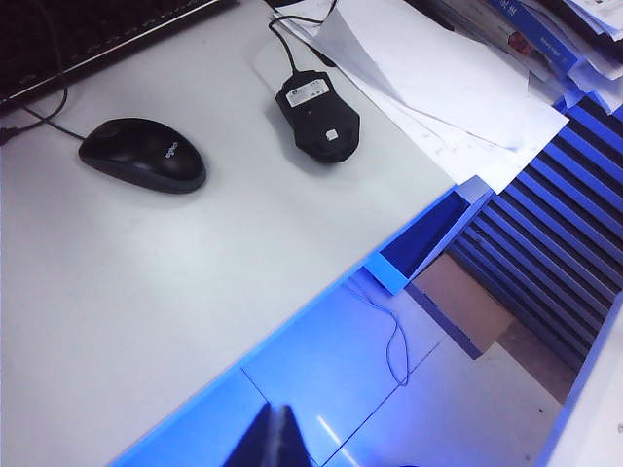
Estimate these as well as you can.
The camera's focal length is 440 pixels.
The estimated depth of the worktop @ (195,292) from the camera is 14.2 inches.
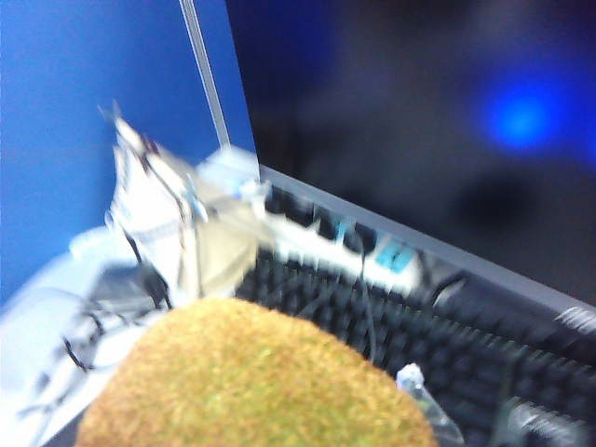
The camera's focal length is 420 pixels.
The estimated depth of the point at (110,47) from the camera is 20.1 inches.
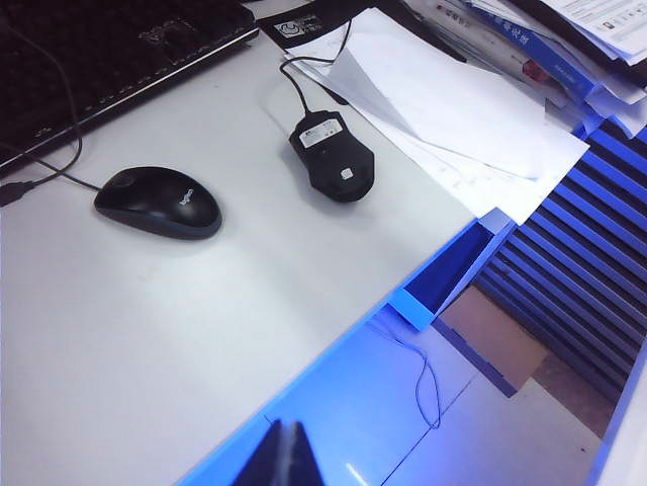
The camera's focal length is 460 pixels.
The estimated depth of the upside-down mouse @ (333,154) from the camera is 18.4 inches.
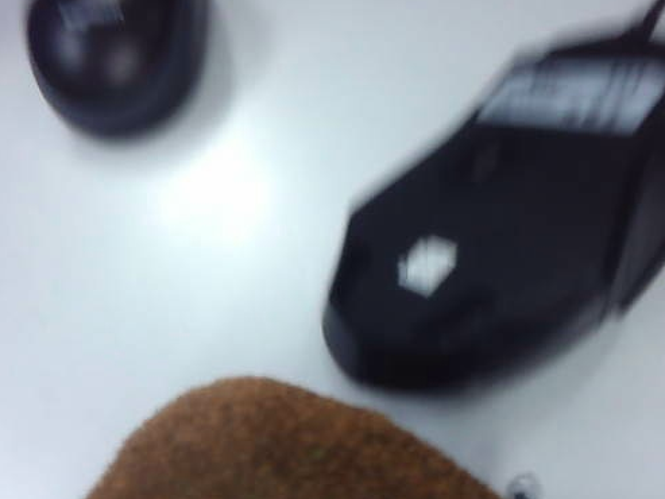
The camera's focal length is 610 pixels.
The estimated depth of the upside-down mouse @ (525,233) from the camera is 4.5 inches.
